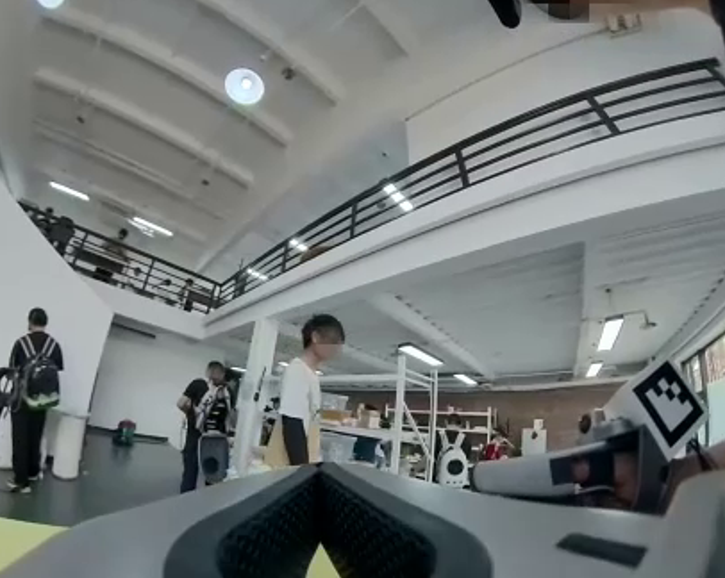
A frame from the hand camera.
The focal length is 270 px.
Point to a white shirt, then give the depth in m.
[304, 400], 1.23 metres
